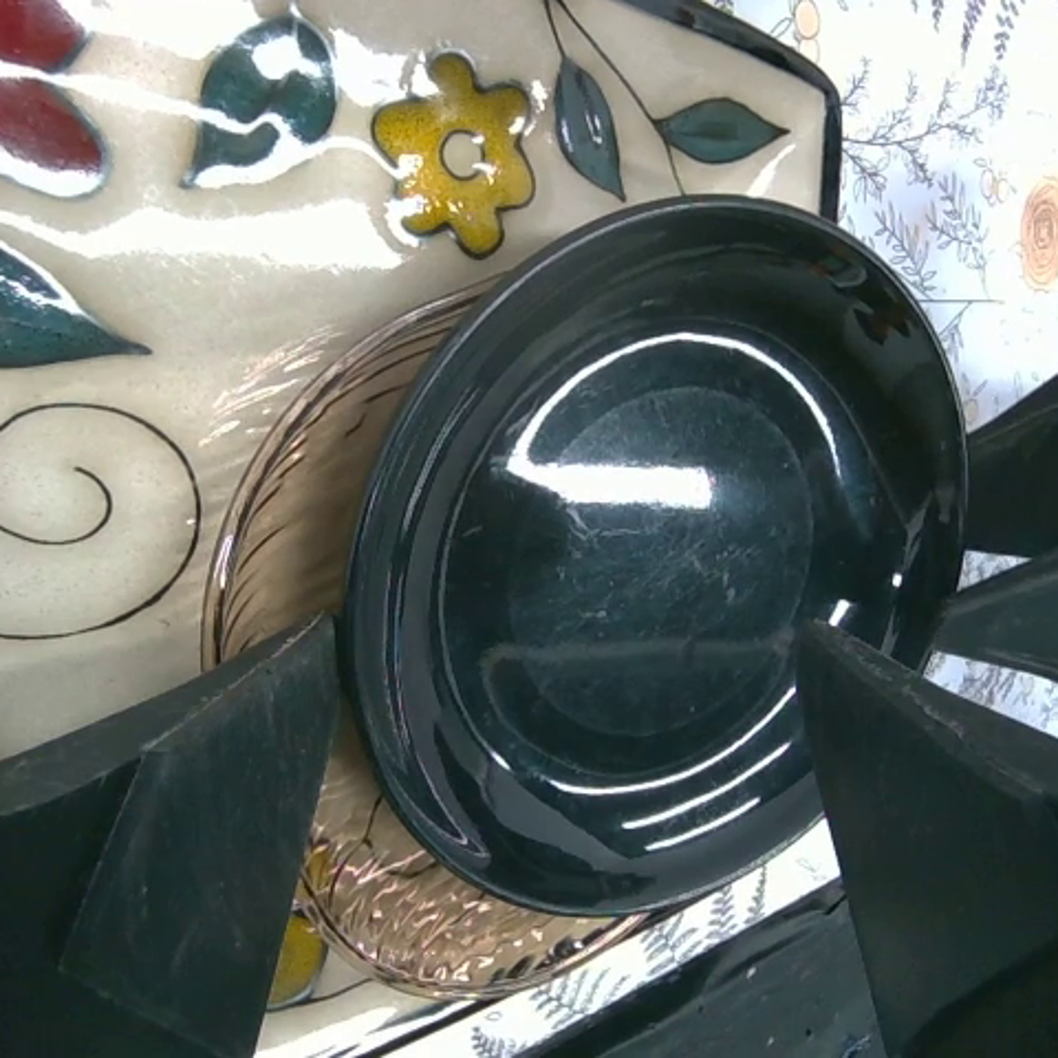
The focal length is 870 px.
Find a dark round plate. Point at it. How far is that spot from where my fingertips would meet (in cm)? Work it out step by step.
Where the fingertips would meet: at (567, 641), depth ≈ 14.9 cm
Dark round plate: at (677, 450), depth ≈ 18.4 cm
Forward = object depth - fingertip depth = 18.4 - 14.9 = 3.5 cm
Right of the fingertips ≈ 2.3 cm
Down from the fingertips ≈ -3.6 cm
Straight-line distance = √(forward² + right² + down²) = √(3.5² + 2.3² + (-3.6)²) = 5.5 cm
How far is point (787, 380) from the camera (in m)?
0.189
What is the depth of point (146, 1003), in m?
0.083
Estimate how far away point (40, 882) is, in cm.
6.6
